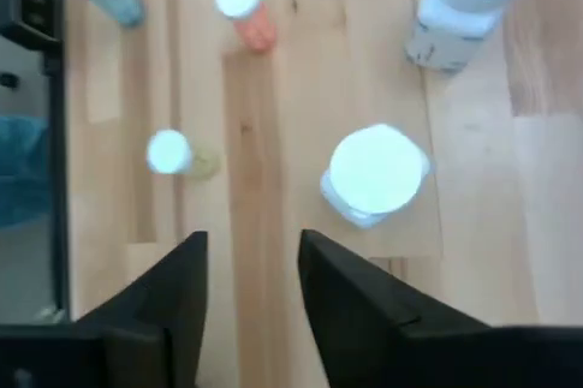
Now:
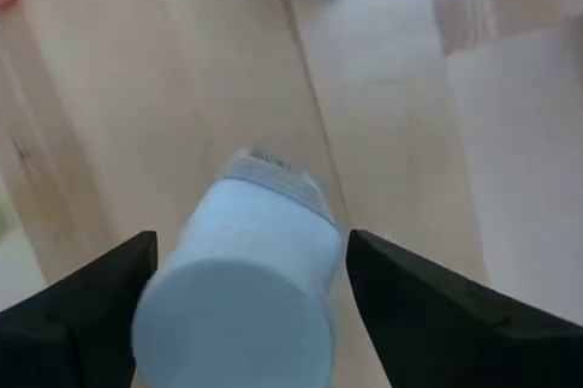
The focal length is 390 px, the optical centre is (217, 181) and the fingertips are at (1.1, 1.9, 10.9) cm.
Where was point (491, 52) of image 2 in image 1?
[542, 121]
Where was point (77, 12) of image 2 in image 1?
[301, 62]
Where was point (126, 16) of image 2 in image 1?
[329, 68]
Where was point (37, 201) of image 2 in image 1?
[243, 159]
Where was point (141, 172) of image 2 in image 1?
[312, 154]
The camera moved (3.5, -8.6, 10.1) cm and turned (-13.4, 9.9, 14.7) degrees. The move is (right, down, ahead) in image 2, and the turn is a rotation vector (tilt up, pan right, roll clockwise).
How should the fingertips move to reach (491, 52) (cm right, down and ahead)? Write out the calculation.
Same point in image 1: (542, 121)
Lens distortion: small
Without the rotation = (542, 121) rotated by (13.4, -9.9, -14.7) degrees = (428, -36)
Parallax in y = -36 - 52 = -88 px
Pixels from centre = -36 - 181 = -217 px
Depth = (focal length * move down - pixels from centre * move ahead) / parallax = (390 * (-8.6) - (-217) * 10.1) / (-88) = (-3354 - (-2191.7)) / (-88) = -1162.3 / (-88) = 13.2 cm
Right of the camera ≈ 9.4 cm
Down from the camera ≈ -4.5 cm
From the fingertips = (right, down, depth) - fingertips = (9.4, -4.5, 13.2) - (1.1, 1.9, 10.9) = (8.3, -6.4, 2.3) cm
Would the fingertips close on that exact spot? no
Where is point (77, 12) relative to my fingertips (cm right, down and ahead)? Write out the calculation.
Same point in image 1: (301, 62)
Lens distortion: small
Without the rotation = (301, 62) rotated by (13.4, -9.9, -14.7) degrees = (190, -55)
Parallax in x = 190 - 77 = 113 px
Pixels from centre = 190 - 217 = -27 px
Depth = (focal length * move right - pixels from centre * move ahead) / parallax = (390 * 3.5 - (-27) * 10.1) / 113 = (1365 - (-272.7)) / 113 = 1637.7 / 113 = 14.5 cm
Right of the camera = (x - centre x) * depth / focal length = (77 - 217) * 14.5 / 390 = -5.2 cm
Down from the camera = (y - centre y) * depth / focal length = (12 - 181) * 14.5 / 390 = -6.3 cm
From the fingertips = (right, down, depth) - fingertips = (-5.2, -6.3, 14.5) - (1.1, 1.9, 10.9) = (-6.3, -8.2, 3.6) cm
Would the fingertips close on that exact spot? no
